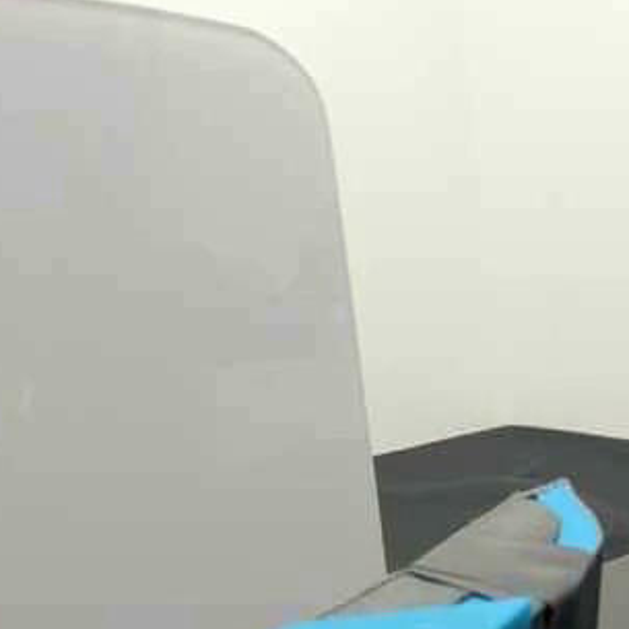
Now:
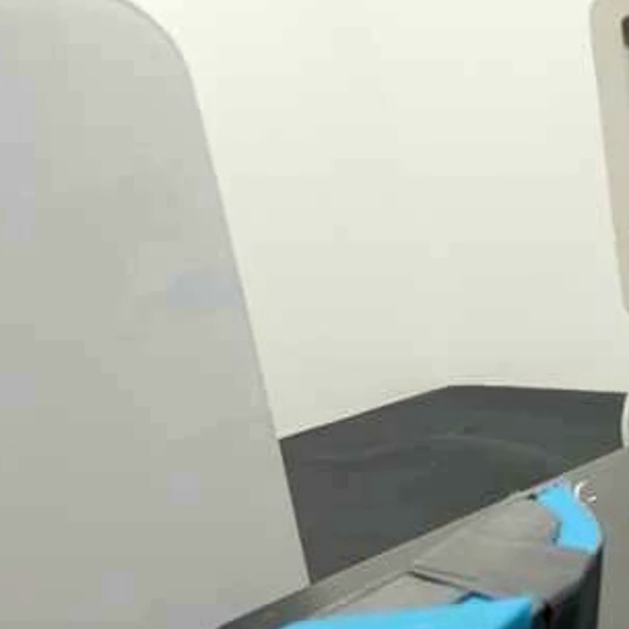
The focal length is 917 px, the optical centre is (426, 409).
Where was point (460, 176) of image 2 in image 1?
[541, 218]
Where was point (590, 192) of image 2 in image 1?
out of view
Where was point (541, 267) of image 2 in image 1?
[616, 315]
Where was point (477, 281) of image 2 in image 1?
[549, 323]
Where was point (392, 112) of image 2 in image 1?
[478, 150]
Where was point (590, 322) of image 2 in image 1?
out of view
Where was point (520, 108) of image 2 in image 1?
[609, 155]
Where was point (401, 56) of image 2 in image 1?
[492, 96]
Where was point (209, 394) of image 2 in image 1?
[317, 438]
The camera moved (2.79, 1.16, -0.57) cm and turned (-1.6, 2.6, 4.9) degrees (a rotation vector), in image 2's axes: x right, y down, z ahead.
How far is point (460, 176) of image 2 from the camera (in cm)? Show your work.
Match in image 1: (541, 218)
Lens distortion: small
Corrected for the turn = (541, 218) rotated by (1.6, -2.6, -4.9) degrees = (482, 185)
Parallax in x = 482 - 460 = 22 px
Pixels from centre = 482 - 426 = 56 px
Depth = (focal length * move right - pixels from centre * move ahead) / parallax = (917 * 2.79 - 56 * (-0.57)) / 22 = (2558.43 - (-31.92)) / 22 = 2590.35 / 22 = 117.7 cm
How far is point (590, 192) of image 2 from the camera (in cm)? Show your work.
Match in image 1: out of view, so can't triangulate
Depth: about 104.6 cm
